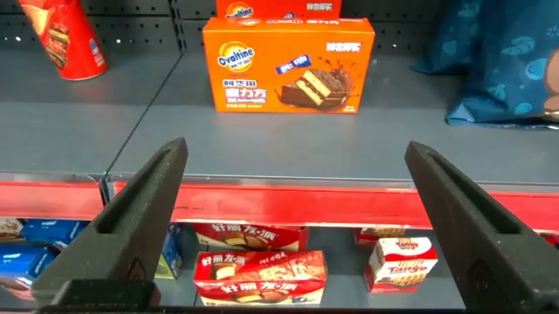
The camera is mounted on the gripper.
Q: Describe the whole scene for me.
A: Two dark gripper jaws reach toward grey store shelves with red front edges. The upper shelf holds an orange Ovaltine box, a red container lying at a tilt and blue bags, while the lower shelf has red, white and blue packaged snacks.
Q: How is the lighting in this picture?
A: Bright and fairly even
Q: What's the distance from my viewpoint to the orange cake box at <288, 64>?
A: 0.333m
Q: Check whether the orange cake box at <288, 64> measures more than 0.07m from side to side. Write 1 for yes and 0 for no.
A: 1
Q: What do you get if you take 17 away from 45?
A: Taking 17 away from 45 leaves 28.
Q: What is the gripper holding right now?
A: Nothing
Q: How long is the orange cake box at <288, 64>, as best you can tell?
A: 0.187m
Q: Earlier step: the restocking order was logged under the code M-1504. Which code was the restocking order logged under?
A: M-1504
